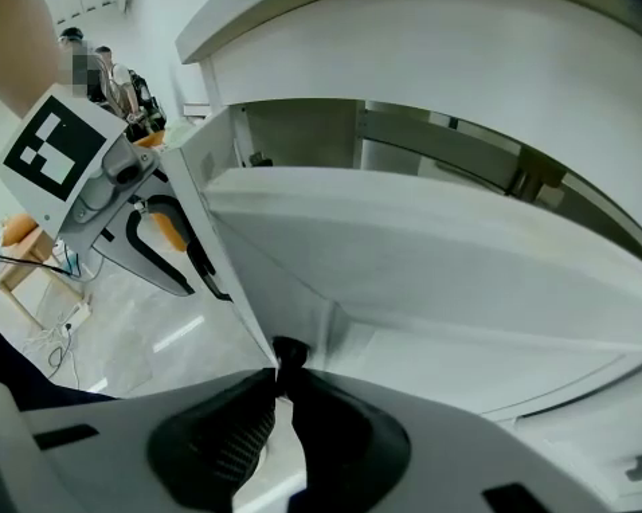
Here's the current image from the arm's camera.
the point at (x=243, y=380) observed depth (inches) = 3.4
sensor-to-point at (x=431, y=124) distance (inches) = 18.3
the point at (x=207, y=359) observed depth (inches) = 23.4
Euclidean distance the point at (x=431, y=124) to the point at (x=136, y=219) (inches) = 25.3
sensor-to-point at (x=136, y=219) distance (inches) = 4.8
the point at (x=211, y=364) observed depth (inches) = 22.9
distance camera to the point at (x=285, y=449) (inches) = 16.7
